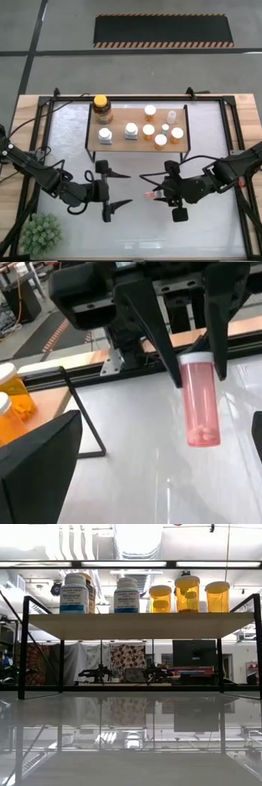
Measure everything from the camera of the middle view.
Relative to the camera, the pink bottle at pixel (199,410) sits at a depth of 181 mm.
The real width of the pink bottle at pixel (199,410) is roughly 22 mm.
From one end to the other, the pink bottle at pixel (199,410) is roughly 62 mm.
